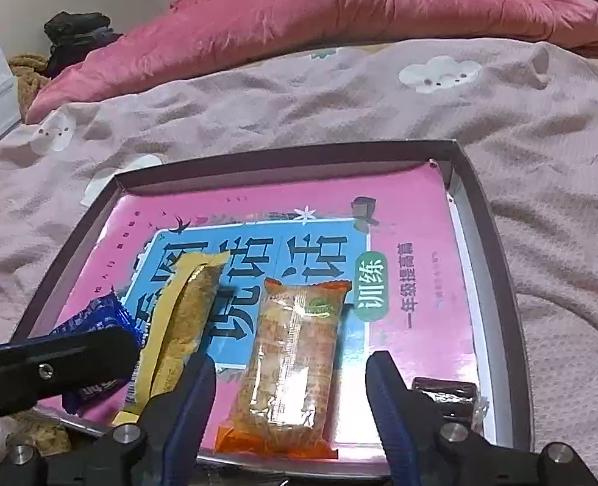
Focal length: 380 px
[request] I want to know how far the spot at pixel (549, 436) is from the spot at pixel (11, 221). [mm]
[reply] 506
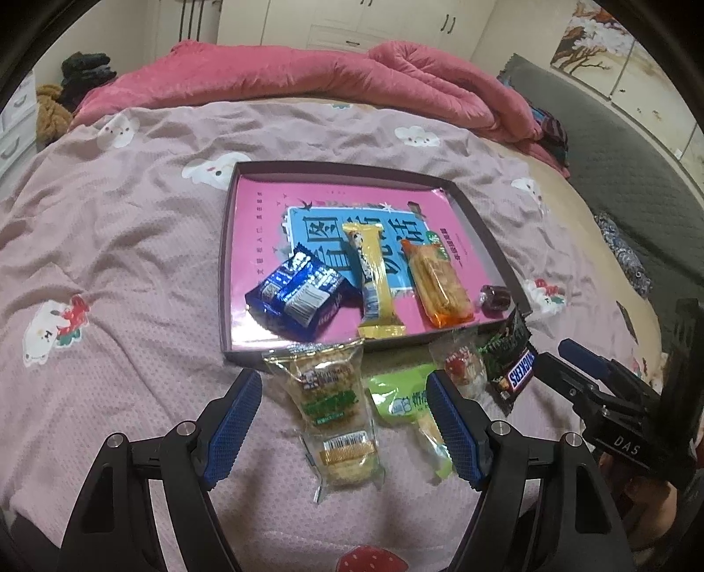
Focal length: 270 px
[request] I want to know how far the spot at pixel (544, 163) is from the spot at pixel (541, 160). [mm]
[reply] 19
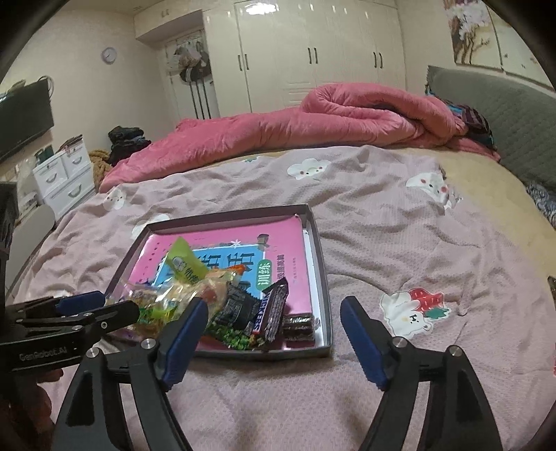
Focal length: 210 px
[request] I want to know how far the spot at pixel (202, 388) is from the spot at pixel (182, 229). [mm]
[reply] 272
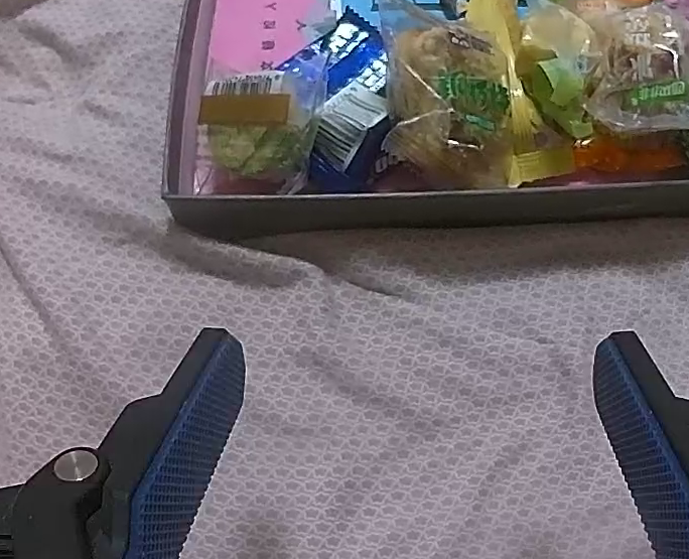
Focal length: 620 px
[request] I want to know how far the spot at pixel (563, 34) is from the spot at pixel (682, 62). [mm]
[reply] 45
